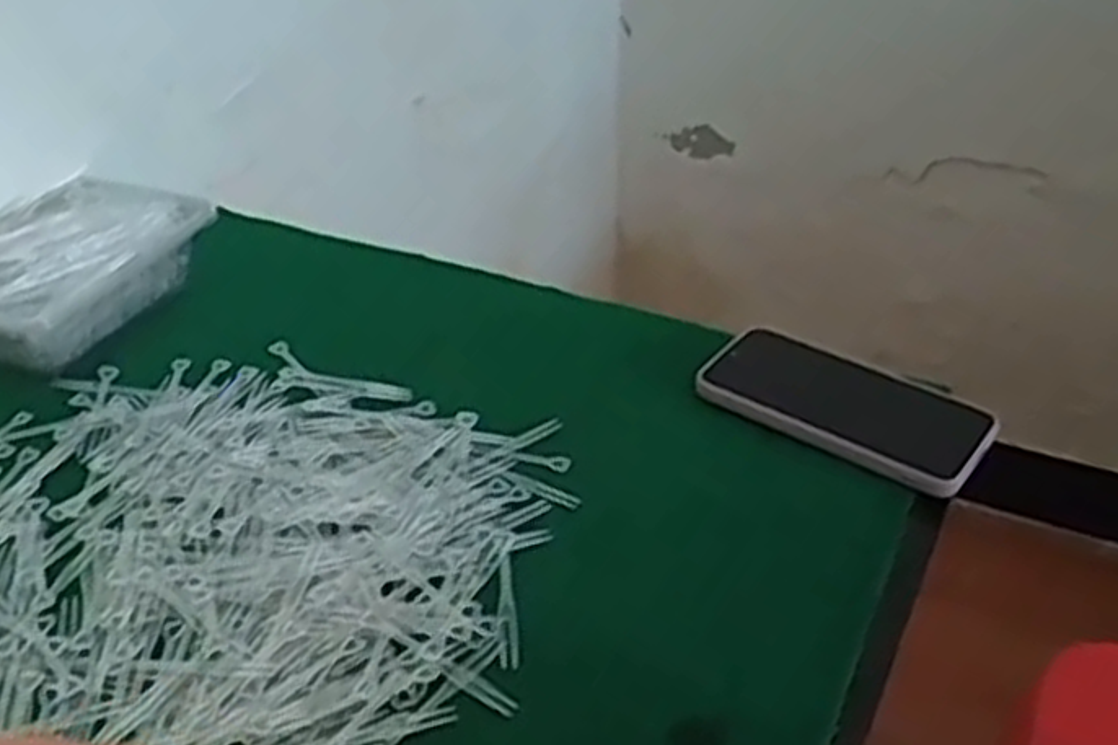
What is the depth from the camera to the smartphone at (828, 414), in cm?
67.8
